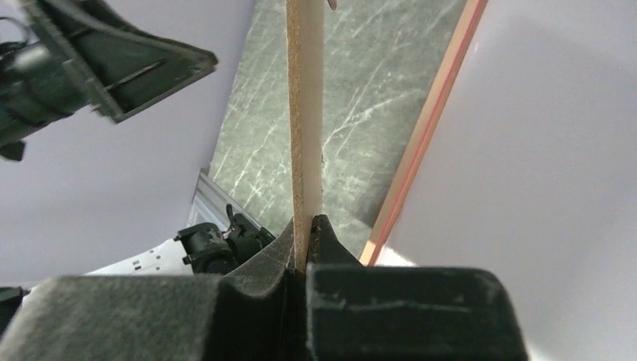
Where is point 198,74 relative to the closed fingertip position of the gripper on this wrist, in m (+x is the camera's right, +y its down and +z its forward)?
(-0.097, -0.104, 0.115)

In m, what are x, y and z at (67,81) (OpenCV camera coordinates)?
(-0.202, -0.077, 0.254)

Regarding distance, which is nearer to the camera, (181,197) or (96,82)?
(96,82)

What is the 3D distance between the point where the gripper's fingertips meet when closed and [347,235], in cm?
34.4

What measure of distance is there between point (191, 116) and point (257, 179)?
0.23 meters

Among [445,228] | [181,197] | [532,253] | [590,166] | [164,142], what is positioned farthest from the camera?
[181,197]

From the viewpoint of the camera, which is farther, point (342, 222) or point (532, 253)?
point (342, 222)

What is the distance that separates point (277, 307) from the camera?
0.05 metres

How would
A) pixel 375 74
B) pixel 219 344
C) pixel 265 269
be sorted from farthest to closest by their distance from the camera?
1. pixel 375 74
2. pixel 265 269
3. pixel 219 344

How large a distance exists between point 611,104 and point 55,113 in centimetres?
48.6

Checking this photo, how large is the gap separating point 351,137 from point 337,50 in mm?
150

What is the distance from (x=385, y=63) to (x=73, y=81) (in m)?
0.36

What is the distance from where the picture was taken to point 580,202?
0.989ft

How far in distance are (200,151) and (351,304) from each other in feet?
2.65

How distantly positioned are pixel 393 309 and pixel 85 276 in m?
0.03

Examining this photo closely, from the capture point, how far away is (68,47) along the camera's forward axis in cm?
22.1

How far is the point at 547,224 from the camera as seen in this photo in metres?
0.32

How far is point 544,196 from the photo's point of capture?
321mm

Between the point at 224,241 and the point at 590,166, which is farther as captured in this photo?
the point at 224,241

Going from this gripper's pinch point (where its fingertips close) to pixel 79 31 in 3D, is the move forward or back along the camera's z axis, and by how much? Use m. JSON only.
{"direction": "forward", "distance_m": 0.074}

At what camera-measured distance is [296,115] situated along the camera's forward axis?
9.2cm

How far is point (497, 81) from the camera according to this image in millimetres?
358

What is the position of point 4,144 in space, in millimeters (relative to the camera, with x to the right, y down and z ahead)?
(-273, -29, 275)

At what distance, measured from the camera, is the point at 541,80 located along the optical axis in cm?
32.9

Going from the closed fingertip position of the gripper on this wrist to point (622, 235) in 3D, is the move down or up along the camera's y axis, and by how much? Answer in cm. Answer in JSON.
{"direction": "down", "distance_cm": 3.1}

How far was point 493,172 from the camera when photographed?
35.5cm

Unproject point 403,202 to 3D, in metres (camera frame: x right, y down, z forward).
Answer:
(0.103, 0.031, 0.425)
